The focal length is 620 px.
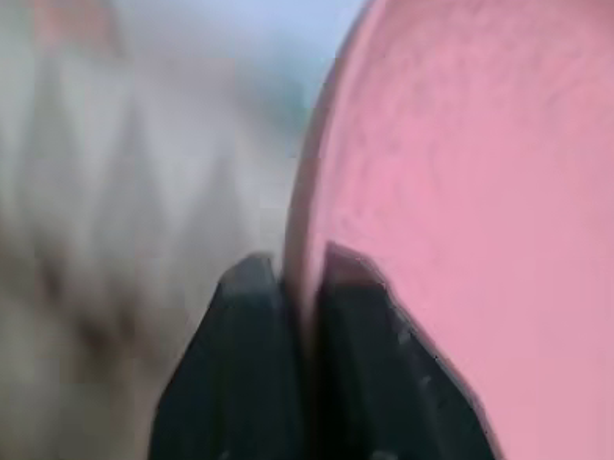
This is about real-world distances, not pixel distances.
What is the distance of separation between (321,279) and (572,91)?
119 mm

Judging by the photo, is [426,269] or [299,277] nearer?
[299,277]

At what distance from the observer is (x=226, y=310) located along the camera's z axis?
0.07m

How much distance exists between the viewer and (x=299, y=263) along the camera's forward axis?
8.0 centimetres

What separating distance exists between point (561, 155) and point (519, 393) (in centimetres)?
6.2

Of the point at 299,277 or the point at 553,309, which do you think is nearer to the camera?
the point at 299,277

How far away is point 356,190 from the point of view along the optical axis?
11.4 cm

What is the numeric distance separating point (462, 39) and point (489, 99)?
0.01 metres

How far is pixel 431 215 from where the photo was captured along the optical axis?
0.13 m

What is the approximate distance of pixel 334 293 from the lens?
0.248 ft

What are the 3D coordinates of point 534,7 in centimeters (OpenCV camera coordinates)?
(5.5, -5.4, 15.7)

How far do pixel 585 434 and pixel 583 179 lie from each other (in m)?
0.06

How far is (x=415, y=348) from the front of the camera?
0.07 m

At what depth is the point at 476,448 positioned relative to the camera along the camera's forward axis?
66 millimetres

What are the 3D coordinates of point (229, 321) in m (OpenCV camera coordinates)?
(-0.009, 0.011, 0.072)

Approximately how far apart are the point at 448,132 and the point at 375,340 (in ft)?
0.25

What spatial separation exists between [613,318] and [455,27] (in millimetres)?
89

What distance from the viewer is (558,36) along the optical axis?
0.16m

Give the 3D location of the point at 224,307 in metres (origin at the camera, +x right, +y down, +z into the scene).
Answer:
(-0.010, 0.009, 0.075)

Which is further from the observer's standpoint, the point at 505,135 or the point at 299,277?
the point at 505,135

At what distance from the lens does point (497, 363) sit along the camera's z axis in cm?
13.6
